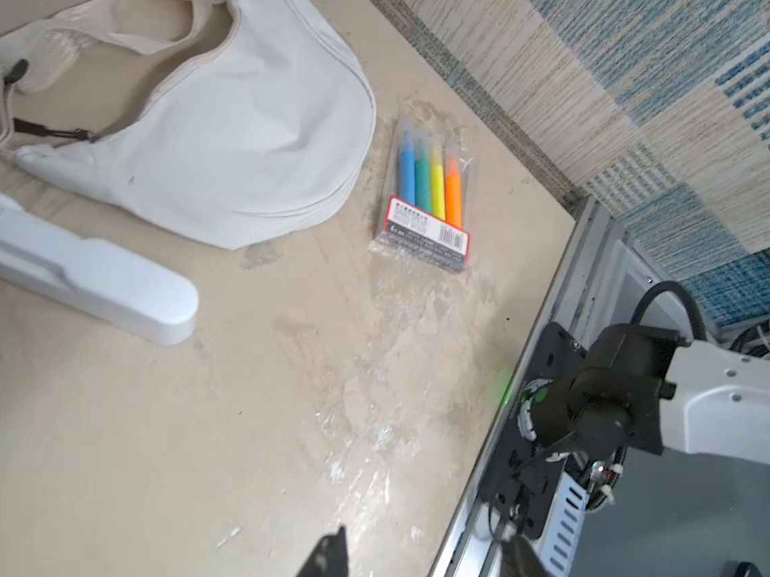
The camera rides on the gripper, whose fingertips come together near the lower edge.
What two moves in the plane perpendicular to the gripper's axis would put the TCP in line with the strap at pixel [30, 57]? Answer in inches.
left 10.8 in; up 3.5 in
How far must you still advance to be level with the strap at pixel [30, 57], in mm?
291 mm
